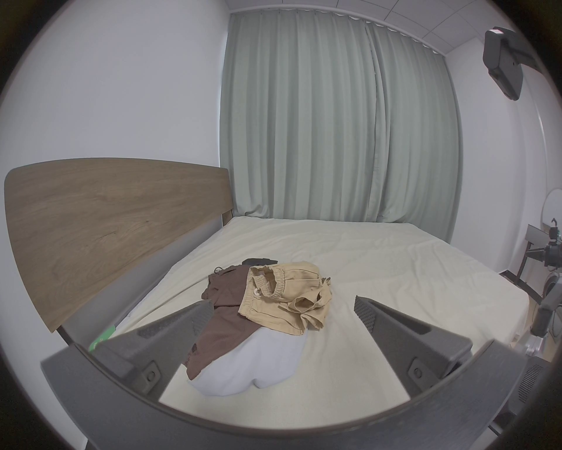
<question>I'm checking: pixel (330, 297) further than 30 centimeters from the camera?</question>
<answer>Yes</answer>
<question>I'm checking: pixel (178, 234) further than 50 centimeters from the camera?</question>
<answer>Yes</answer>
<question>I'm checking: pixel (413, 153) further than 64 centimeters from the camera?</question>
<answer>Yes</answer>
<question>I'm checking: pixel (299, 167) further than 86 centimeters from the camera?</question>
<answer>Yes</answer>
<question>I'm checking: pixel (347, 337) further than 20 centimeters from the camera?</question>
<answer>Yes</answer>
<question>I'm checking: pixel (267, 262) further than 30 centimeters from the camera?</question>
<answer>Yes</answer>
